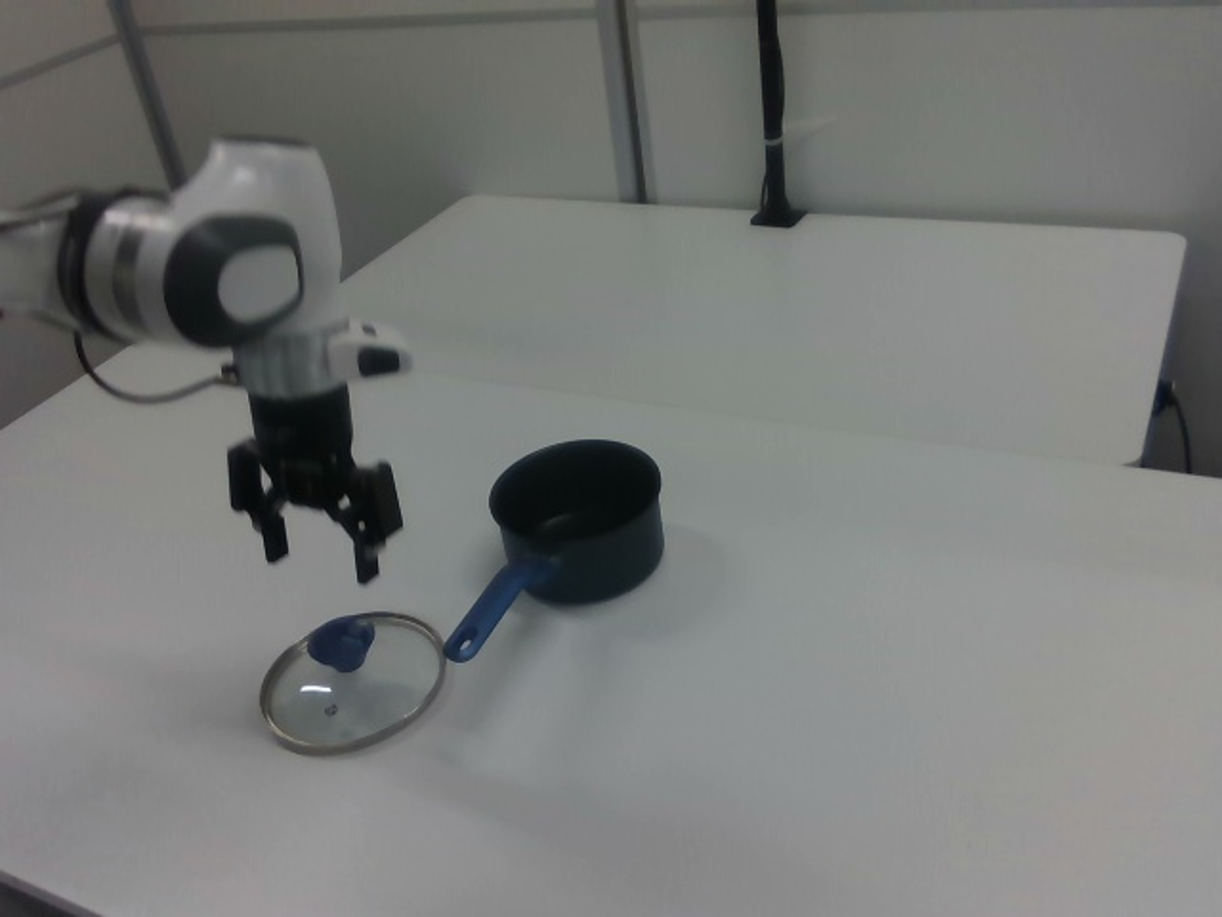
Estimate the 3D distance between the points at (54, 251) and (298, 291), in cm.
15.8
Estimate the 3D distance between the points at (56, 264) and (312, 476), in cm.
24.0
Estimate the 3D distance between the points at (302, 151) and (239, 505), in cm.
30.7
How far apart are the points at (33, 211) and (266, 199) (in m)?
0.15
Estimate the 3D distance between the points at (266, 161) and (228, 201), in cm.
4.4
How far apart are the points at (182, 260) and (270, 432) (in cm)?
18.1
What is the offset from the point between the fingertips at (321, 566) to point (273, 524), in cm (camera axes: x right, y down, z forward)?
-4.0, -3.5, 0.2
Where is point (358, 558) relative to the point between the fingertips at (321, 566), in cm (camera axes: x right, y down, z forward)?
3.8, -1.0, -3.7
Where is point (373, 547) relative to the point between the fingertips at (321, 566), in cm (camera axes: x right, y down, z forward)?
4.9, -1.8, -3.1
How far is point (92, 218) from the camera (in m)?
0.77
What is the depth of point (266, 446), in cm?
88.8
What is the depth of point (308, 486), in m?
0.91
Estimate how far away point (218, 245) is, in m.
0.74
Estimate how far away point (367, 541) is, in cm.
92.3
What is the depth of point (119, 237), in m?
0.75
